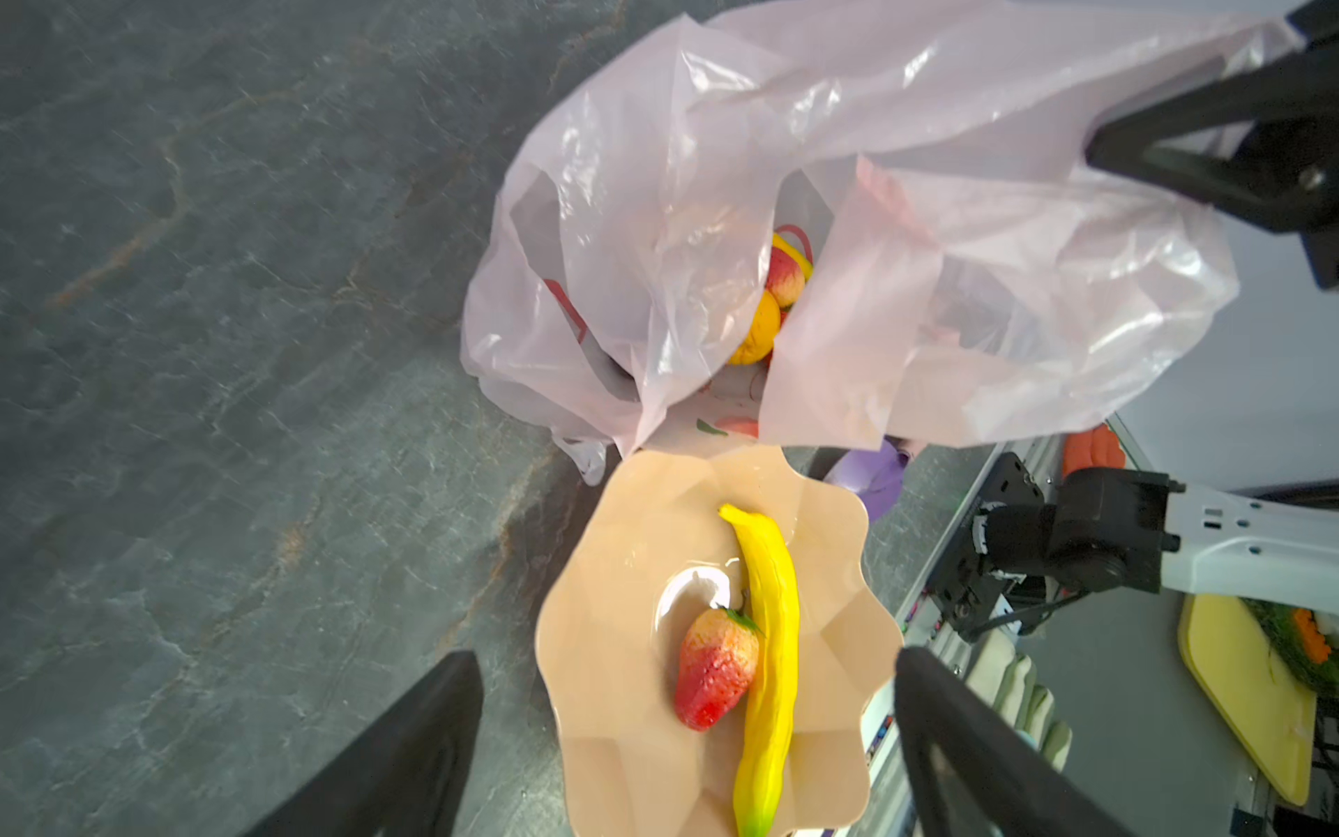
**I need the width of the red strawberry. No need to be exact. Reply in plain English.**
2 inches, roughly.

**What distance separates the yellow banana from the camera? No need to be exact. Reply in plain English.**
About 12 inches from the camera.

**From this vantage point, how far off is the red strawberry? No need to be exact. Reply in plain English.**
Its depth is about 11 inches.

